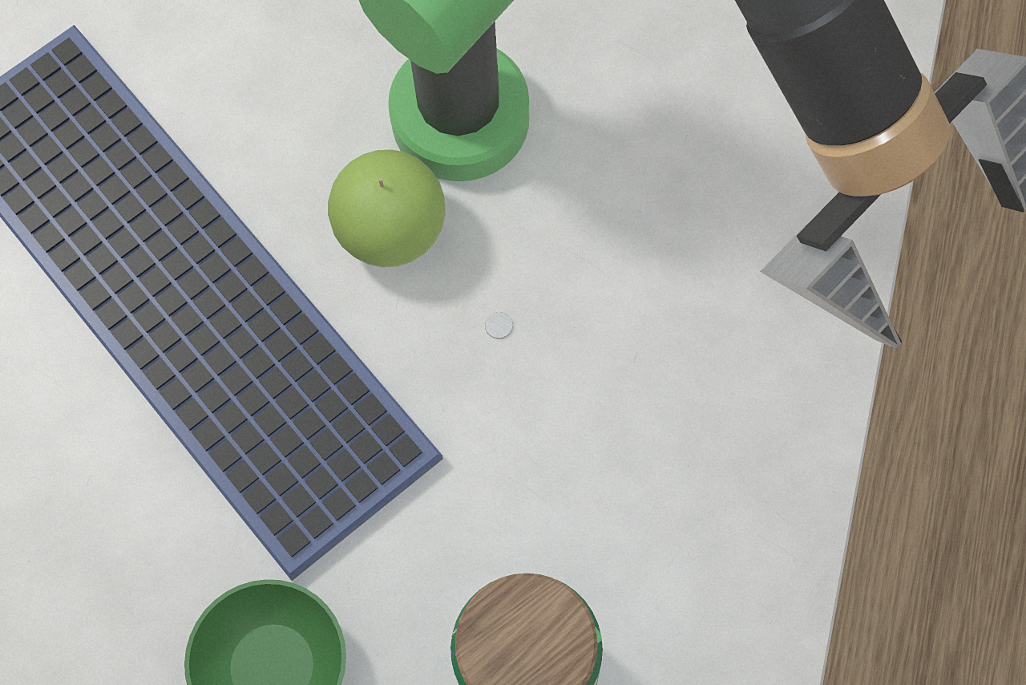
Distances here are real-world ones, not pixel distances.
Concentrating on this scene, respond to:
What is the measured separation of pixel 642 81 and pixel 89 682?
574 mm

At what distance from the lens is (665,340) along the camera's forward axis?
115.8 centimetres

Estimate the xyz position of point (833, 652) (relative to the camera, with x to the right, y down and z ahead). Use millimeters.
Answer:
(364, 352, 1887)

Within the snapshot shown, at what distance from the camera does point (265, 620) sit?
1.09 meters

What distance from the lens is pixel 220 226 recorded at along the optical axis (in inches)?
46.22

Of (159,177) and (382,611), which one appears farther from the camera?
(159,177)

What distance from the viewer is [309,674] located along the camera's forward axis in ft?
3.55

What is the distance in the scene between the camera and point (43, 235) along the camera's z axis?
1174mm

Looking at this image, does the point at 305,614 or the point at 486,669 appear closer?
the point at 486,669

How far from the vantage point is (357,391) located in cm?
113.2

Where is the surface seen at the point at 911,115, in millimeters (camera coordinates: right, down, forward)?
(192, -109, 802)

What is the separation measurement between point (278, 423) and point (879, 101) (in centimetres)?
50.2

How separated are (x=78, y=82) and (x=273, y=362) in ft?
0.88

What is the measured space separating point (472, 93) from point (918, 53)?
0.35 metres

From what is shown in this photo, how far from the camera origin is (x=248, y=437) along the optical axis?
112.2 cm

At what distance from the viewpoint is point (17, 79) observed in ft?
3.99
